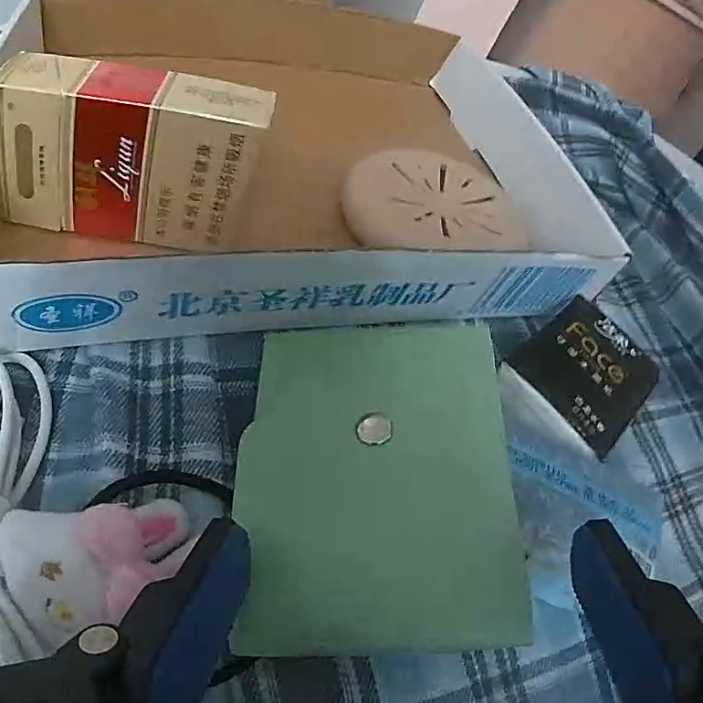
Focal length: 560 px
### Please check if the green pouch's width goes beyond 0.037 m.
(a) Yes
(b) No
(a) Yes

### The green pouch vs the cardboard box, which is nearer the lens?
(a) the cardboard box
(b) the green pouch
(b) the green pouch

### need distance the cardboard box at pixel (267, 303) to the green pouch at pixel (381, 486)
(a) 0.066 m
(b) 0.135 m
(a) 0.066 m

